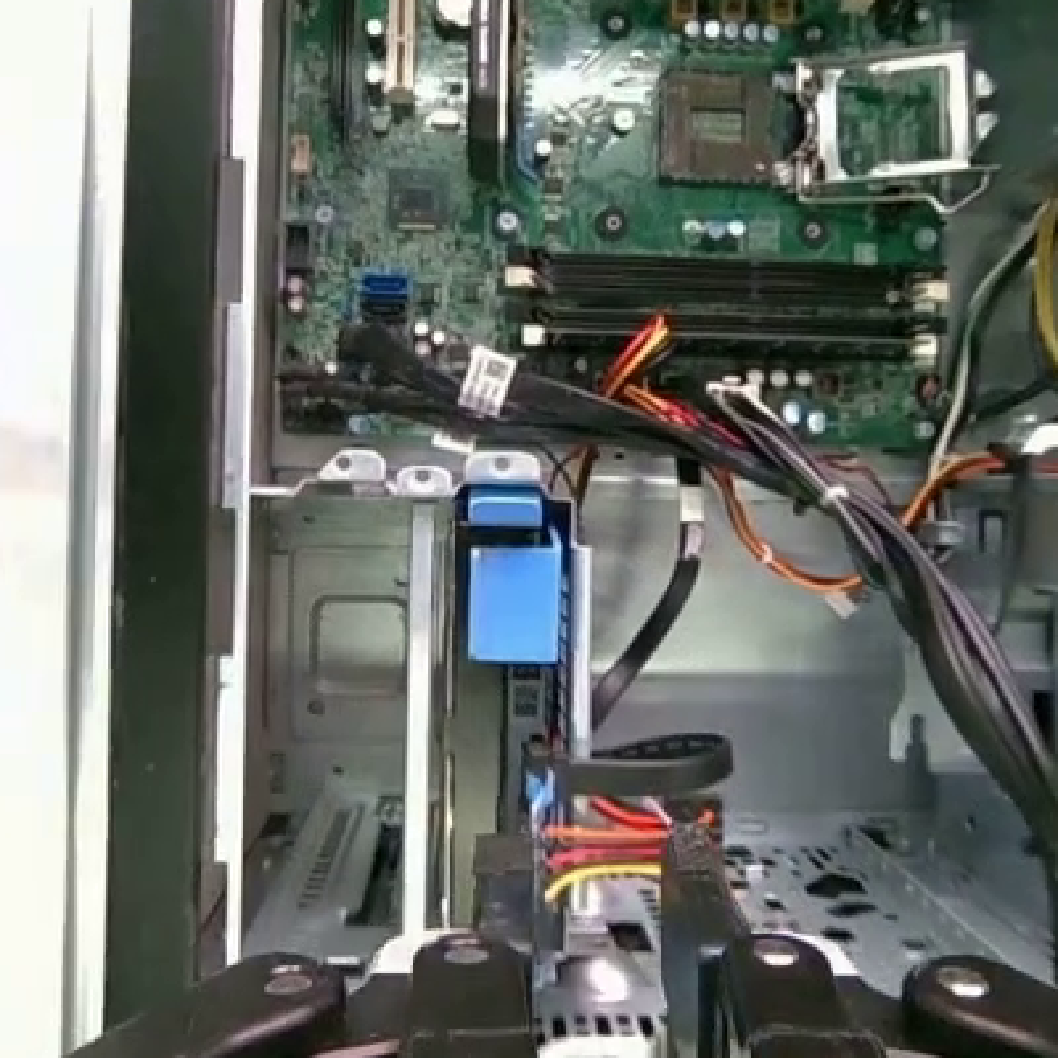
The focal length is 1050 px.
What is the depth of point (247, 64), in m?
0.229
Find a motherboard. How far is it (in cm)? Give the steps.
Pixel: (625, 72)
Endpoints: (287, 118), (964, 139)
Span in the image = sqrt((964 - 287)^2 + (139 - 118)^2) = 677 px
True span ≈ 24.3 cm
Distance = focal length * true span / span in the image = 1050 * 24.3 / 677 = 37.7 cm
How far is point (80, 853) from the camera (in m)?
0.383
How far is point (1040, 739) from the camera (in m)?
0.284
